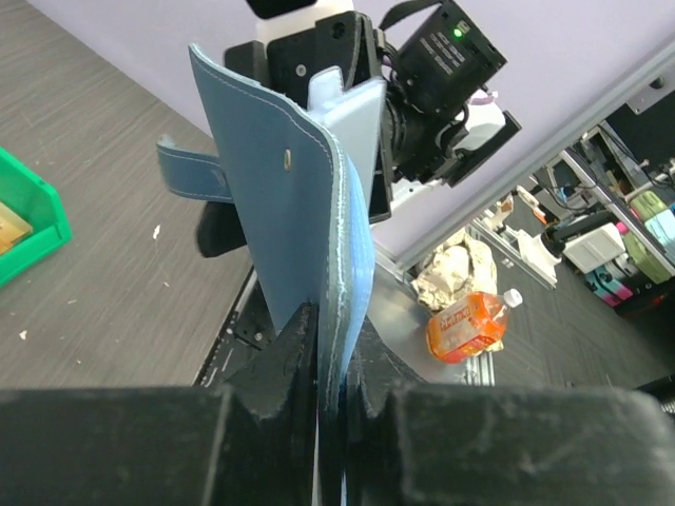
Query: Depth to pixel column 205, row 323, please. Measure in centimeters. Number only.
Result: 63.6
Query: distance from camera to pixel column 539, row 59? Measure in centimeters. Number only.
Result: 72.2
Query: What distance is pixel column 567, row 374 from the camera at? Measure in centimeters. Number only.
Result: 314.0
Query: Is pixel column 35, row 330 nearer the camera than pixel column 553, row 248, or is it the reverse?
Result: pixel column 35, row 330
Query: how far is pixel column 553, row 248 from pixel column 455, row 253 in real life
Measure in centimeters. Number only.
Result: 62.5
